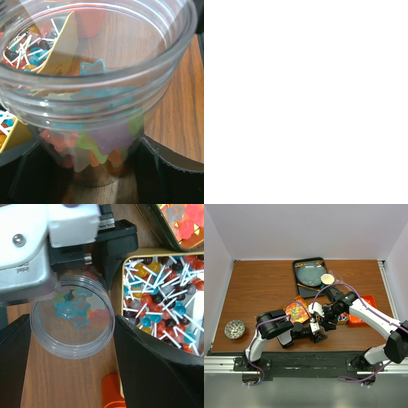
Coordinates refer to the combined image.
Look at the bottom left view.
Camera distance of the gold-rimmed tray at pixel column 157, row 228 (inches)? A rough figure will do. Leave out the unit. -> 8
what's the side-to-side gap from the fingers to the gold-rimmed tray at pixel column 157, row 228
Measure in inches. A rough figure will do. Leave out the unit. Use signs: + is left. -> -4
